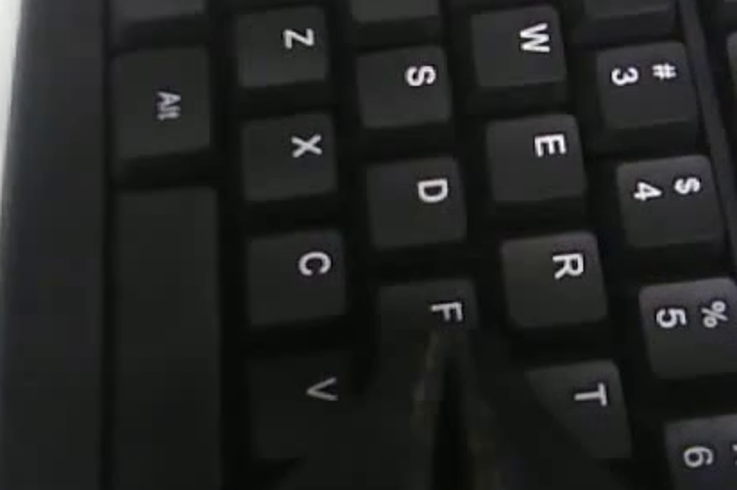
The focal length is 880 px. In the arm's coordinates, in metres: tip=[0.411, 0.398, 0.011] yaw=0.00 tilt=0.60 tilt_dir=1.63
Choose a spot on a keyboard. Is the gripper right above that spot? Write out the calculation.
Keyboard: at (403, 68)
Where the gripper would land: (449, 438)
Offset right in the image ≈ -0.008 m
Offset up in the image ≈ 0.056 m
Image right, in the arm's axes = (cos(yaw), sin(yaw)) = (cos(0.00), sin(0.00)) = (1.000, 0.000)
Image up, in the arm's axes = (-sin(yaw), cos(yaw)) = (0.000, 1.000)
Move = offset right × image right + offset up × image up = -0.008 × (1.000, 0.000) + 0.056 × (0.000, 1.000) = (-0.008, 0.056) m
Goal = tip + move = (0.411, 0.398) + (-0.008, 0.056) = (0.403, 0.454) m
Length of the move = √((-0.008)² + 0.056²) = 0.057 m
Lined up (within 0.02 m)? 0.057 ≥ 0.02, so no
